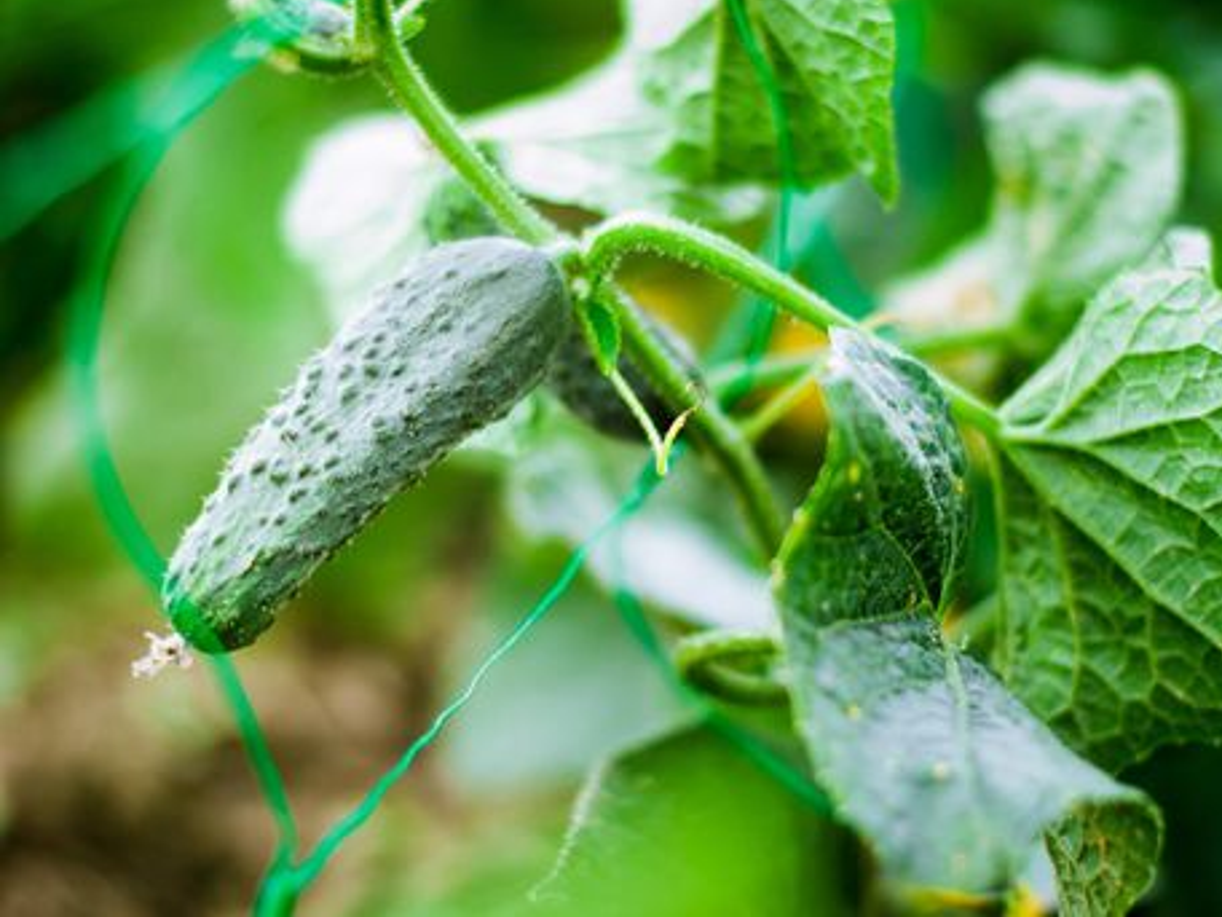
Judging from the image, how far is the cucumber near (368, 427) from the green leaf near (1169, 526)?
It comes to 15.4 cm.
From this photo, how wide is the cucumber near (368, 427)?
Maybe 2.8 cm.
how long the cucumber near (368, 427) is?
close to 9.2 cm
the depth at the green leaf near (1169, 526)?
It's about 47.5 cm away.
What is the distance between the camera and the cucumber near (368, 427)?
43.6 cm or so.
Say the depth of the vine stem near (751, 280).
45.3 cm, roughly.
